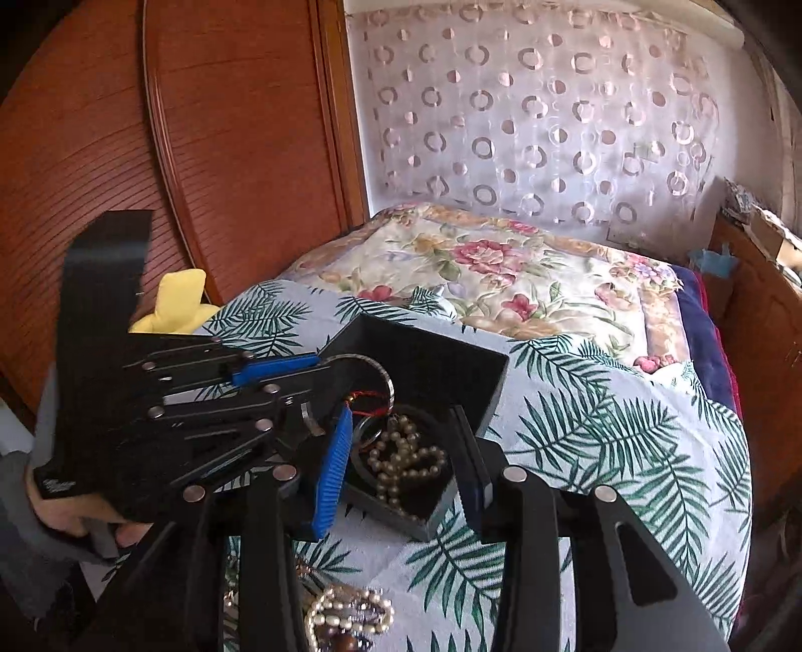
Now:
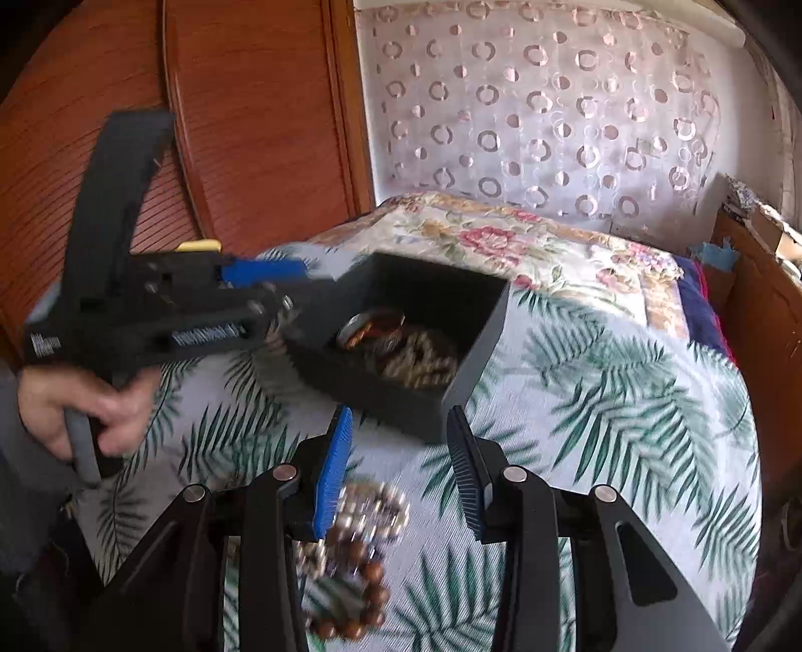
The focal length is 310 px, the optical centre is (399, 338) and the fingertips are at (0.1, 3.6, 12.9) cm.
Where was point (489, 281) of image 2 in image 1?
[486, 359]
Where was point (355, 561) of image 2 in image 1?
[345, 650]
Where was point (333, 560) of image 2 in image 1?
[325, 648]
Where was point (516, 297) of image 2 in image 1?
[514, 354]
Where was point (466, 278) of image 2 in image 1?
[465, 350]
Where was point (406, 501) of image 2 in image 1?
[390, 605]
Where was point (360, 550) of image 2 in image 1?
[349, 643]
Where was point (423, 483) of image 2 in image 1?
[408, 577]
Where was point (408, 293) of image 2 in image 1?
[397, 362]
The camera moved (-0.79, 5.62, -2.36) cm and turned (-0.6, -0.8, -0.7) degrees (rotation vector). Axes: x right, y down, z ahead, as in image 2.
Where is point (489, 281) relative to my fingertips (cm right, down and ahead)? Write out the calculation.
Same point in image 1: (486, 359)
Lens distortion: small
With the camera's turn undone = (486, 359) rotated by (0.6, 0.8, 0.7) degrees = (490, 357)
Disparity in y = 357 - 281 = 76 px
Pixels from centre = 357 - 338 = 19 px
Depth = (focal length * move down - pixels from centre * move ahead) / disparity = (310 * 5.62 - 19 * (-2.36)) / 76 = (1742.2 - (-44.84)) / 76 = 1787.04 / 76 = 23.5 cm
Right of the camera ≈ 7.1 cm
Down from the camera ≈ -4.5 cm
Offset = (right, down, depth) - fingertips = (7.1, -4.5, 23.5) - (0.1, 3.6, 12.9) = (7.0, -8.1, 10.6) cm
Between the fingers? no
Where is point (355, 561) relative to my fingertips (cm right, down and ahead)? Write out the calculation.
Same point in image 1: (345, 650)
Lens distortion: too large to triangulate
Depth ≈ 12.2 cm
Right of the camera ≈ -2.2 cm
Down from the camera ≈ 11.0 cm
Offset = (right, down, depth) - fingertips = (-2.2, 11.0, 12.2) - (0.1, 3.6, 12.9) = (-2.3, 7.4, -0.7) cm
Between the fingers? no
